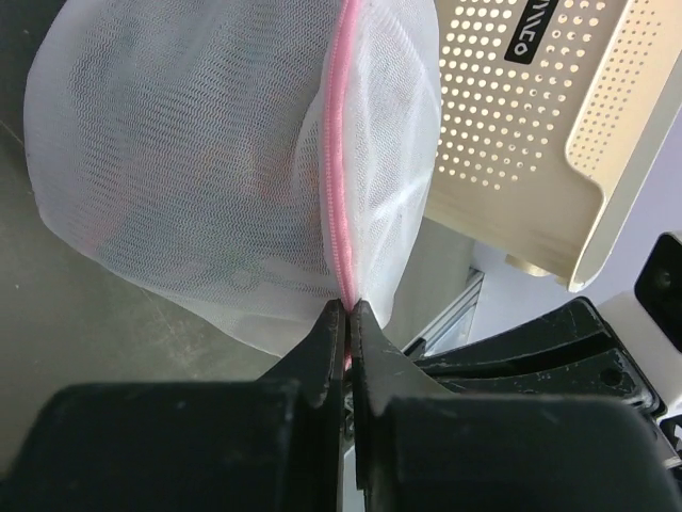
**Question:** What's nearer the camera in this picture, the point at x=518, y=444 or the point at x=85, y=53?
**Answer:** the point at x=518, y=444

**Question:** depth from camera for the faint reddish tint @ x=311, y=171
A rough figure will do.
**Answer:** approx. 128 millimetres

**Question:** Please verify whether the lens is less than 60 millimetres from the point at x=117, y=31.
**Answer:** no

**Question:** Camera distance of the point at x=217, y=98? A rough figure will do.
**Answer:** approx. 130 millimetres

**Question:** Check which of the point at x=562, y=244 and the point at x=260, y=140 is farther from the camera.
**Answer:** the point at x=562, y=244

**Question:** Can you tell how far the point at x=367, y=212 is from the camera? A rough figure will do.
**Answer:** approx. 141 millimetres

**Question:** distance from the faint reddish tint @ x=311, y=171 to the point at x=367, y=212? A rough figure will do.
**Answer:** approx. 25 millimetres

